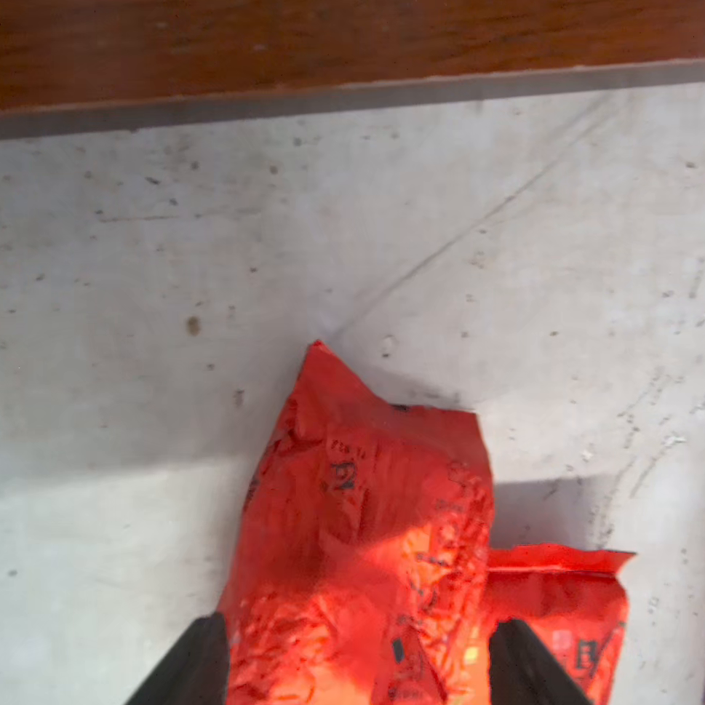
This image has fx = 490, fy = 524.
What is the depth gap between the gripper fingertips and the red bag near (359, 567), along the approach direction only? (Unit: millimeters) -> ~15 millimeters
